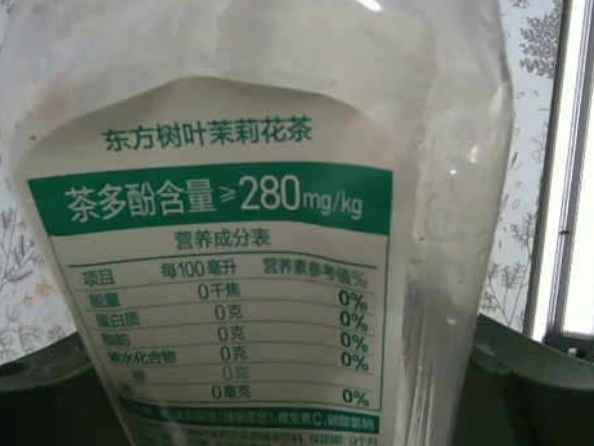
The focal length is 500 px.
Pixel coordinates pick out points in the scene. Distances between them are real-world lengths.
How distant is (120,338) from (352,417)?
0.115 ft

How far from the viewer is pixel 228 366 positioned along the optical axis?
69 mm

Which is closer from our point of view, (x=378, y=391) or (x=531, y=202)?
(x=378, y=391)

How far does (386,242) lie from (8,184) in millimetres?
448

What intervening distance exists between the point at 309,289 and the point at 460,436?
39 mm

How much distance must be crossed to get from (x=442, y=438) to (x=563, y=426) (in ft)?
0.098

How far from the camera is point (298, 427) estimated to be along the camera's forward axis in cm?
7.4

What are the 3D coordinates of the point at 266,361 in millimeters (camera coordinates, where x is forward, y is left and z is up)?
(69, 4, -19)

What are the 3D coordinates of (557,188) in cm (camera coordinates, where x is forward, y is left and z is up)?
(33.4, -17.4, 2.3)

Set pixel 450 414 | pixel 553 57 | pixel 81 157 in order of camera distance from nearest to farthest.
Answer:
pixel 81 157 < pixel 450 414 < pixel 553 57

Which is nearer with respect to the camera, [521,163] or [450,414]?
[450,414]

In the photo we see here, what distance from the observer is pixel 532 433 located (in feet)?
0.205

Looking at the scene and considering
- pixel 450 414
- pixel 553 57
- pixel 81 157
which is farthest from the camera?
pixel 553 57

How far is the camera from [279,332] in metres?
0.067

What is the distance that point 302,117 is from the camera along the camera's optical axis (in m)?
0.054

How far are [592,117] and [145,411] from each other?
0.346 meters

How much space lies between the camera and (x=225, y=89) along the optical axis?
53mm

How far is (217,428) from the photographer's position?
0.245 ft

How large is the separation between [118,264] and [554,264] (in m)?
0.340

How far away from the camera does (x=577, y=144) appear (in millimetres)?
330

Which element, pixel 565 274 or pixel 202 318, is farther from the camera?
pixel 565 274

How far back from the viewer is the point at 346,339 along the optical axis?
6.8cm

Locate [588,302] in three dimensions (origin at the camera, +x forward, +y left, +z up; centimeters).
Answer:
(33.5, -19.5, -5.3)
